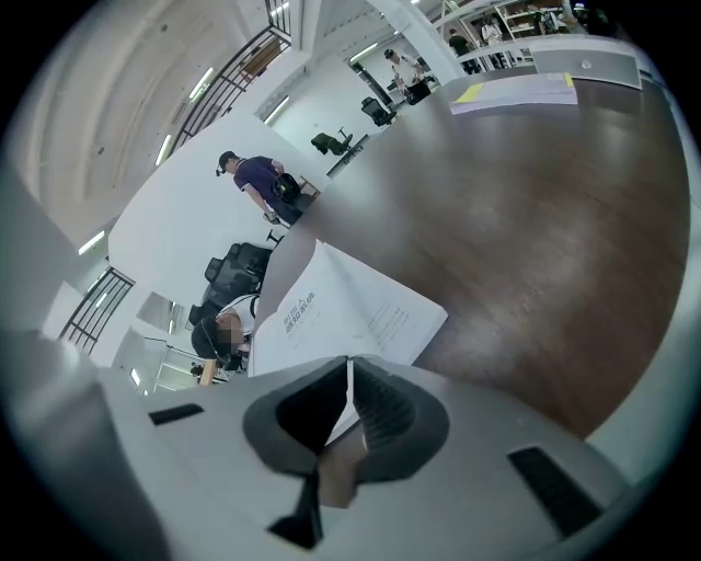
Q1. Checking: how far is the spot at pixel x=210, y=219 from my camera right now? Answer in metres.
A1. Roughly 2.065 metres.

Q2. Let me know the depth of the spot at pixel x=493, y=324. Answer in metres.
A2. Roughly 0.093 metres.

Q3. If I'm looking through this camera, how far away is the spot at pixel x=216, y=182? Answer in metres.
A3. Roughly 1.824 metres.

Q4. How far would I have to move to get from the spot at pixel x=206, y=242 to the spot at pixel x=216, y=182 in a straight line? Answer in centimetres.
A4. Roughly 99.8 centimetres.

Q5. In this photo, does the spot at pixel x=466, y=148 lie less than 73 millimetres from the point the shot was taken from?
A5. Nope.

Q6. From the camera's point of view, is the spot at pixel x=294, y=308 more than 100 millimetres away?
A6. Yep.

